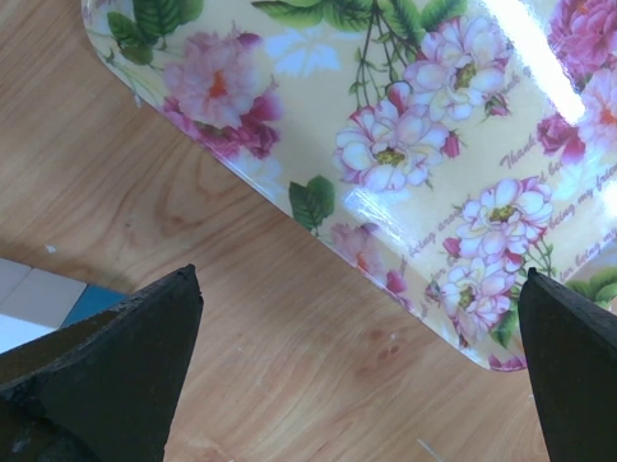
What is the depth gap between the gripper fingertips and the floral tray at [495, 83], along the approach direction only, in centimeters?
About 7.8cm.

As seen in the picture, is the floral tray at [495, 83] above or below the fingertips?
Above.

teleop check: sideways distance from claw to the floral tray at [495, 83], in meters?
Right 0.047m.

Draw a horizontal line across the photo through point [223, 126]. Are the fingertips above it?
No.

